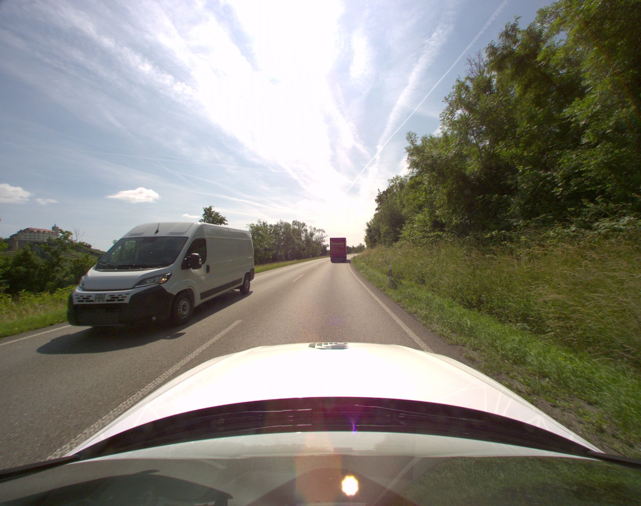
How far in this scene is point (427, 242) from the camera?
14.3m

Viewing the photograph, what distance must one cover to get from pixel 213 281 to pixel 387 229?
26041 mm

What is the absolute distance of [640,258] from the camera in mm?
4015

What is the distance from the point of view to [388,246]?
70.1 feet

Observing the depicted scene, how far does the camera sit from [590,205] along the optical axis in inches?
262

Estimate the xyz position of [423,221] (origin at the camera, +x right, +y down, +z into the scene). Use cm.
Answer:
(695, -211, 1688)

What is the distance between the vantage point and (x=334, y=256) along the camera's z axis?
124ft

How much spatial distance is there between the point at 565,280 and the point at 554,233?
9.51ft

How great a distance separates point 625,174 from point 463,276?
4326 millimetres

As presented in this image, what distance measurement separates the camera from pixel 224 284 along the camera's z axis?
7.36m

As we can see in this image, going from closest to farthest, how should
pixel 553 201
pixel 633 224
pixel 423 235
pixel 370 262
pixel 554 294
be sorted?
pixel 554 294 < pixel 633 224 < pixel 553 201 < pixel 423 235 < pixel 370 262

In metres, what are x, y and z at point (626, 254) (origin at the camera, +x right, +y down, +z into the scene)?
(5.37, 0.06, 4.27)

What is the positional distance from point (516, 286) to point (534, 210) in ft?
15.0

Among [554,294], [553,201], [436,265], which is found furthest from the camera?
[436,265]

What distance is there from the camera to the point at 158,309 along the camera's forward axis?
566 centimetres

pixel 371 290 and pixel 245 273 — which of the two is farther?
pixel 371 290

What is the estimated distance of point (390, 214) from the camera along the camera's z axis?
27.9 meters

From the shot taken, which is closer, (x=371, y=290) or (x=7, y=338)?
(x=7, y=338)

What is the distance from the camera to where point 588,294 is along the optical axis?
3.65 m

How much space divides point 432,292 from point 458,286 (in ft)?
4.67

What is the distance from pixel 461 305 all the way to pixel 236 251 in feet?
24.0

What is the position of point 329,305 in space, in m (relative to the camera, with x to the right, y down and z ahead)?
(0.14, 1.55, 6.99)

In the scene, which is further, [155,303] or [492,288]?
[492,288]
